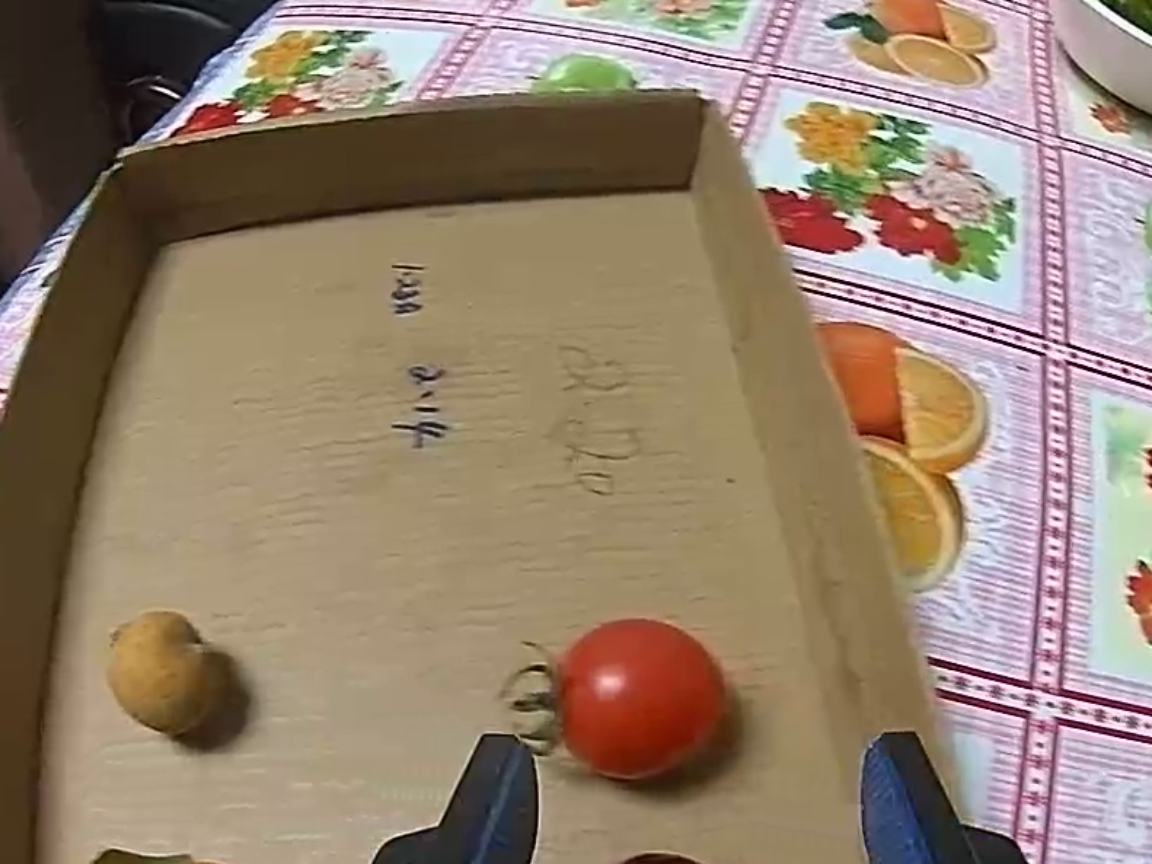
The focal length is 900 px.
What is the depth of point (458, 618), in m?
0.202
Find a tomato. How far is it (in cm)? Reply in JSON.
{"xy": [640, 689], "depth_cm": 16.6}
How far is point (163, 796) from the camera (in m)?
0.171
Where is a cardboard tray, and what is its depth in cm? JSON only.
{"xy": [592, 420], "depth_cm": 23.6}
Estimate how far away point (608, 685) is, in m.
0.166
